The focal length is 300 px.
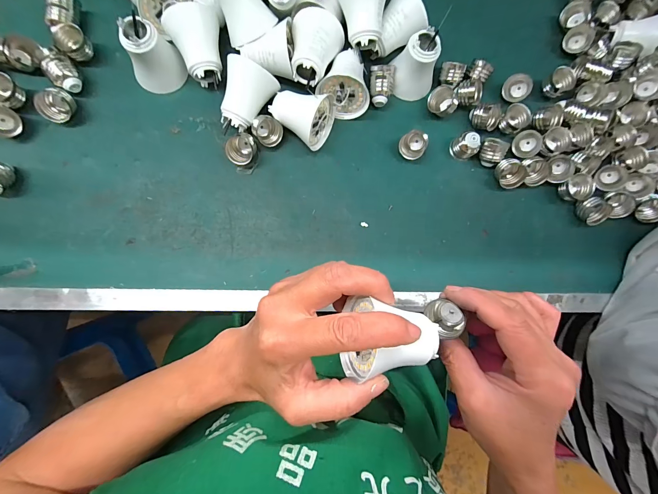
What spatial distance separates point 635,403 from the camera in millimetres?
265

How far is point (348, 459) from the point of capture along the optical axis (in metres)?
0.183

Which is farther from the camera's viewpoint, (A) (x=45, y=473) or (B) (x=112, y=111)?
(B) (x=112, y=111)

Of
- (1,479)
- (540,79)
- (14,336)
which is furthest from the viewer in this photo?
(14,336)

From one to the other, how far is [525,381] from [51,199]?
1.373ft

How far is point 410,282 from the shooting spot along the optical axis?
31.4cm

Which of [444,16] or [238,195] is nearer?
[238,195]

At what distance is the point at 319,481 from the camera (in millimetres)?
166

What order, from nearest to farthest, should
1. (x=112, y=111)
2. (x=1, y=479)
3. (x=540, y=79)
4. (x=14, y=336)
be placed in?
(x=1, y=479) → (x=112, y=111) → (x=540, y=79) → (x=14, y=336)

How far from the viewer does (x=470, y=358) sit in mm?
201

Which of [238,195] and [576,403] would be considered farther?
[576,403]

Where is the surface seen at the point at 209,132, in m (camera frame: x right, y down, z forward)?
(-0.123, -0.117, 0.310)

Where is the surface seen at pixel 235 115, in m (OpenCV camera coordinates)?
(-0.089, -0.125, 0.285)

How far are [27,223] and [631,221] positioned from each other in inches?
24.15

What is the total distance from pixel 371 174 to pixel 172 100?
220 millimetres

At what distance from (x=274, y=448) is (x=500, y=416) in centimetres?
13.7

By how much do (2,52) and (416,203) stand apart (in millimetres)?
423

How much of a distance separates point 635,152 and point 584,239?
10.7 cm

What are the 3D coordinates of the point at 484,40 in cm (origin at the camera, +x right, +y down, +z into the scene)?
(18.2, -24.1, 35.2)

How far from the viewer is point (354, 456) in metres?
0.186

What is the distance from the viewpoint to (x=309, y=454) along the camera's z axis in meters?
0.177

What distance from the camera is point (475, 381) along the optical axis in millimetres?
193

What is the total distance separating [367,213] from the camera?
314 mm
